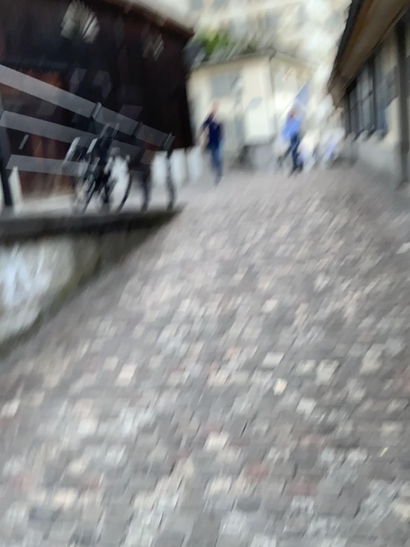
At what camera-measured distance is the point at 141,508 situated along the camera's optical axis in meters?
2.26

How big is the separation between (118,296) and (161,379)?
165 cm

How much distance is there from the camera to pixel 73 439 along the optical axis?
2.82 metres

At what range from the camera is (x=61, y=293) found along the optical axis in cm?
485

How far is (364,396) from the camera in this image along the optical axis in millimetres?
2931

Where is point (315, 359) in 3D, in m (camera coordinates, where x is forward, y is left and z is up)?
(3.42, -0.62, -0.48)

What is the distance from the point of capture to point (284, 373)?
329cm

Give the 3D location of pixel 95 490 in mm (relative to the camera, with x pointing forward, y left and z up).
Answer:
(2400, 428, -850)

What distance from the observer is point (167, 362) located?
3608 millimetres

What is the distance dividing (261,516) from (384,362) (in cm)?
141

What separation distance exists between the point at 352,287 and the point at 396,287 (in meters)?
0.31

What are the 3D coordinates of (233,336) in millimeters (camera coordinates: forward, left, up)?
(3905, -179, -401)

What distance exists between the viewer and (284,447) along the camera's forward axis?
8.43ft

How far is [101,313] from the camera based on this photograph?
459 cm

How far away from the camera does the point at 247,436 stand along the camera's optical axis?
106 inches
